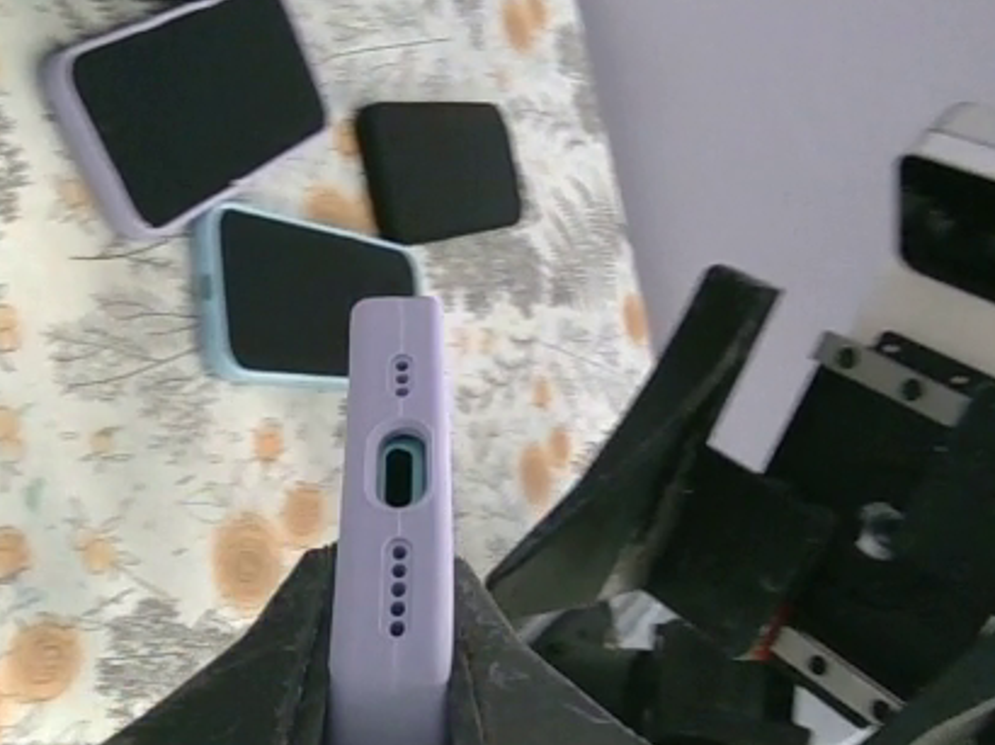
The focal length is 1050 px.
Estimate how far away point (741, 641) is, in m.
0.297
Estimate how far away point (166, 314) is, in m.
0.419
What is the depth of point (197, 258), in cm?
43.4
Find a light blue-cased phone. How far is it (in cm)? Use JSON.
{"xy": [209, 263], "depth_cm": 42.7}
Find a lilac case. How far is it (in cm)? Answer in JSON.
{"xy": [394, 554], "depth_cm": 10.6}
